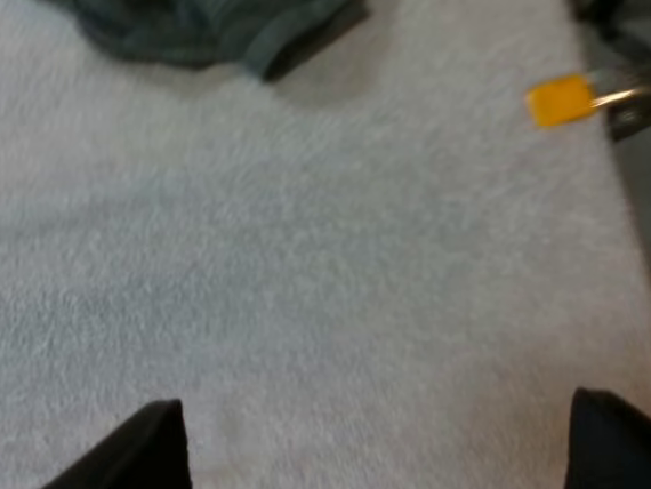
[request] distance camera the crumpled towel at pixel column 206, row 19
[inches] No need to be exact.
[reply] approx. 17 in
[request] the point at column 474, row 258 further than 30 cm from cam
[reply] yes
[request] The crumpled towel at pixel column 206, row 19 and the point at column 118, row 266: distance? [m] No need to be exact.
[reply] approx. 0.16 m
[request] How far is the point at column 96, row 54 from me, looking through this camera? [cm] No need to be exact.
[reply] approx. 46 cm
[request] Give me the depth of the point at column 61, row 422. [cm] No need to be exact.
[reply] approx. 39 cm
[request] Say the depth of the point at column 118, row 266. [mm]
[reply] approx. 415 mm
